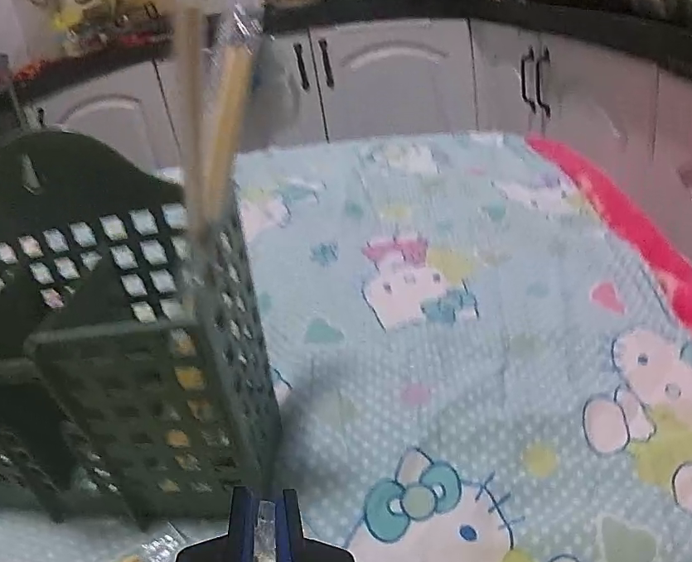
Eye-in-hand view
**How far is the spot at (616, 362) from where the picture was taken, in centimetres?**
About 24.9 centimetres

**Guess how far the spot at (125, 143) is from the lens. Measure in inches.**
About 51.6 inches

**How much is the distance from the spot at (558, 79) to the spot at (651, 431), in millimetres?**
About 723 millimetres

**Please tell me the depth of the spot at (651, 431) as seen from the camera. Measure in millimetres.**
About 208 millimetres

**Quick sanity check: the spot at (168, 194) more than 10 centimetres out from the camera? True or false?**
True

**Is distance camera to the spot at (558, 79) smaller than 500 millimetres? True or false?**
False

